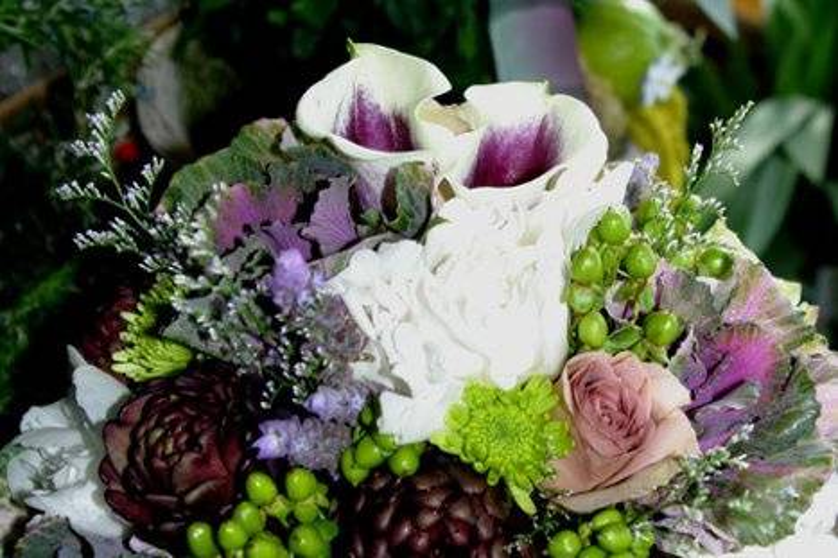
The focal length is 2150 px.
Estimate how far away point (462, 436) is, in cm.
77.4
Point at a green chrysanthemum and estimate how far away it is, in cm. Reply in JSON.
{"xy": [508, 435], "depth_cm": 77.4}
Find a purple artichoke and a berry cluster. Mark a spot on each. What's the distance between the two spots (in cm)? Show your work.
Purple artichoke: pixel (174, 453), depth ≈ 76.5 cm
Berry cluster: pixel (623, 284), depth ≈ 80.3 cm
Gap across the image ≈ 17.4 cm
Depth gap = 80.3 − 76.5 = 3.8 cm
Total distance = √(gap across the image² + depth gap²) = √(17.4² + 3.8²) = 17.8 cm
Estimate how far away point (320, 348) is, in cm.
76.5
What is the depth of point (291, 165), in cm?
81.1
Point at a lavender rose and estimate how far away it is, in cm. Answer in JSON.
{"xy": [619, 429], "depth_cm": 77.1}
